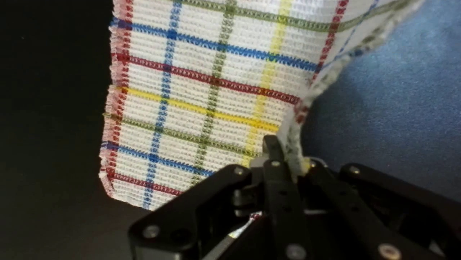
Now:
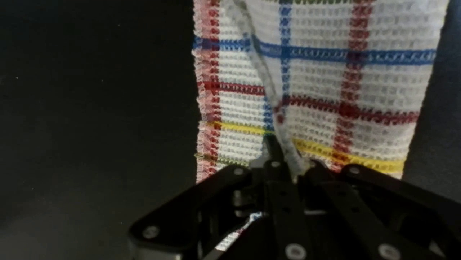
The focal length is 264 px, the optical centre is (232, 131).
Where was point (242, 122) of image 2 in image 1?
[144, 90]
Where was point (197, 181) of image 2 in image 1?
[103, 137]
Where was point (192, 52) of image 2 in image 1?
[109, 28]
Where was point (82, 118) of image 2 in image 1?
out of view
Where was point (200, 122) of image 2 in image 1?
[110, 85]
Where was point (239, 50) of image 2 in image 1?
[147, 33]
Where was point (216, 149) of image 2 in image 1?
[122, 110]
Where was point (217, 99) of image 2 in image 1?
[127, 69]
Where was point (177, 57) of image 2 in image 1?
[97, 30]
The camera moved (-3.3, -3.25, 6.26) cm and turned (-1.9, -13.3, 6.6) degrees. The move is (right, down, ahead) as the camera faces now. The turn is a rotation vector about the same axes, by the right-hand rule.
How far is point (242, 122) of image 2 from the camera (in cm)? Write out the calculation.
Same point in image 1: (144, 90)
Lens distortion: small
Without the rotation = (144, 90) rotated by (1.9, 13.3, -6.6) degrees = (204, 90)
Parallax in x = 204 - 242 = -38 px
Pixels from centre = 204 - 232 = -28 px
Depth = (focal length * move right - pixels from centre * move ahead) / parallax = (264 * (-3.3) - (-28) * 6.26) / (-38) = (-871.2 - (-175.28)) / (-38) = -695.92 / (-38) = 18.3 cm
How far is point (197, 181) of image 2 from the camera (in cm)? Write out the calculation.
Same point in image 1: (103, 137)
Lens distortion: small
Without the rotation = (103, 137) rotated by (1.9, 13.3, -6.6) degrees = (173, 138)
Parallax in y = 138 - 181 = -43 px
Pixels from centre = 138 - 131 = 7 px
Depth = (focal length * move down - pixels from centre * move ahead) / parallax = (264 * (-3.25) - 7 * 6.26) / (-43) = (-858 - 43.82) / (-43) = -901.82 / (-43) = 21.0 cm
